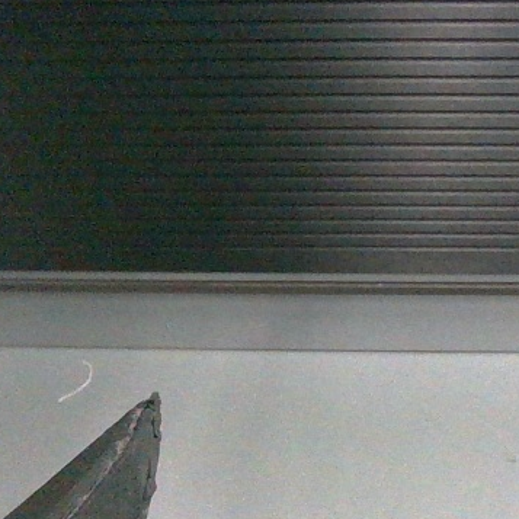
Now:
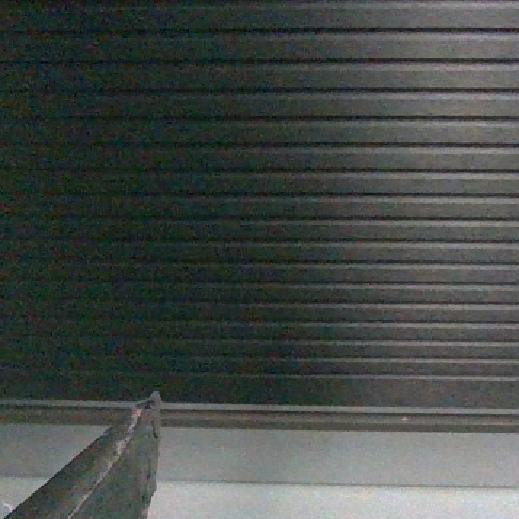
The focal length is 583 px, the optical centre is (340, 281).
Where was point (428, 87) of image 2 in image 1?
[401, 35]
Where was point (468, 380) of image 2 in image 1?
[437, 252]
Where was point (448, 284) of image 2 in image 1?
[419, 177]
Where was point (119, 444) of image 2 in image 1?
on the gripper
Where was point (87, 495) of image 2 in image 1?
on the gripper
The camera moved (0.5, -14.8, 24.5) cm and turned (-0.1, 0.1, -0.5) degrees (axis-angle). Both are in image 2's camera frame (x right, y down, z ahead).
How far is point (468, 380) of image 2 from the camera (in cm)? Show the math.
Same point in image 1: (437, 252)
Lens distortion: small
Corrected for the turn = (437, 252) rotated by (0.1, -0.1, 0.5) degrees = (436, 252)
Parallax in y = 252 - 380 = -128 px
Pixels from centre = 252 - 281 = -29 px
Depth = (focal length · move down - pixels from centre · move ahead) / parallax = (583 · (-14.8) - (-29) · 24.5) / (-128) = (-8628.4 - (-710.5)) / (-128) = -7917.9 / (-128) = 61.9 cm
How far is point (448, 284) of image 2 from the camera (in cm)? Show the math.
Same point in image 1: (419, 177)
Lens distortion: small
Corrected for the turn = (419, 177) rotated by (0.1, -0.1, 0.5) degrees = (419, 177)
Parallax in y = 177 - 284 = -107 px
Pixels from centre = 177 - 281 = -104 px
Depth = (focal length · move down - pixels from centre · move ahead) / parallax = (583 · (-14.8) - (-104) · 24.5) / (-107) = (-8628.4 - (-2548)) / (-107) = -6080.4 / (-107) = 56.8 cm
